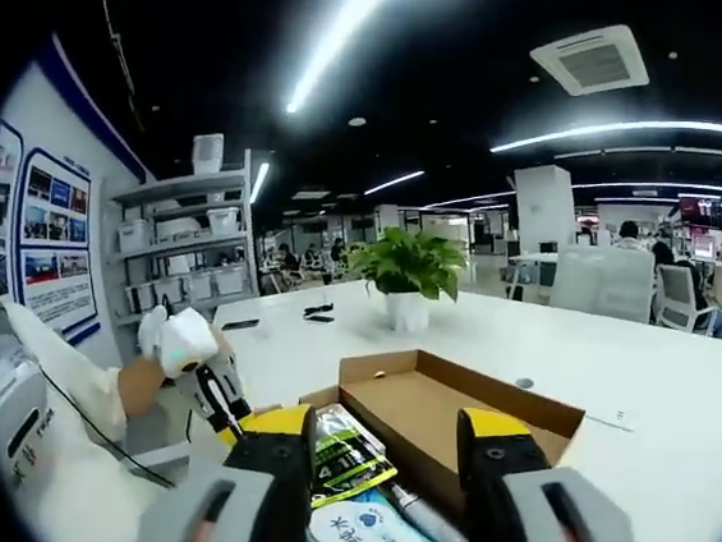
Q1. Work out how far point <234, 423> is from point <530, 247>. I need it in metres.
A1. 5.88 metres.

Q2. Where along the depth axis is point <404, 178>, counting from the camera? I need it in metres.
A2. 5.23 metres.

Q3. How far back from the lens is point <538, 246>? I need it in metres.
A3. 4.66 metres.

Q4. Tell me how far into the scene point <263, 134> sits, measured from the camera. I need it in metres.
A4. 3.05 metres.

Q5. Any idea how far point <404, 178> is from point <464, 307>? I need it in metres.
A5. 4.68 metres.

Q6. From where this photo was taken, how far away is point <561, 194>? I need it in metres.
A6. 4.26 metres.

